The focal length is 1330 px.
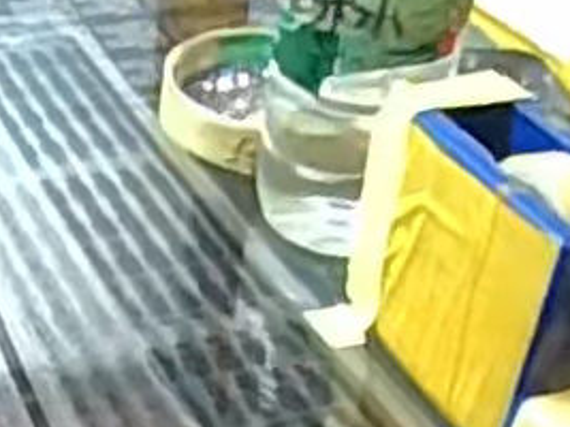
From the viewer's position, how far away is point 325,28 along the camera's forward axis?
44.7 centimetres

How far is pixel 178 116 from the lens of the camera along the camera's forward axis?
21.77 inches

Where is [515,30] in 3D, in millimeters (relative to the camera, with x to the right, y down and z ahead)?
(110, -88, 677)

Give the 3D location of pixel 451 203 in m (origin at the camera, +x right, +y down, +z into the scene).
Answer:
(0.048, -0.003, 0.403)

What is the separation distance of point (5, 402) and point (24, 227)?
0.097 m

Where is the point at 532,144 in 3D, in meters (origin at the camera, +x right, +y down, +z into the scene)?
(0.074, -0.021, 0.423)

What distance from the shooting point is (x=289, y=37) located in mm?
462

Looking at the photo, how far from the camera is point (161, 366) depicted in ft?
1.387

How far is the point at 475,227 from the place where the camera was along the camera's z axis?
0.395m

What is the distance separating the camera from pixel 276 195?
0.501m

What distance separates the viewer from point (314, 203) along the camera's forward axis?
0.497 meters

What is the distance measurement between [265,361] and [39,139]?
15.9cm

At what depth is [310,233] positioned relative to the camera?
50.0cm

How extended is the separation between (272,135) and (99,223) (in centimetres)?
7.1

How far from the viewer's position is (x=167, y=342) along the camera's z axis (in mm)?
434
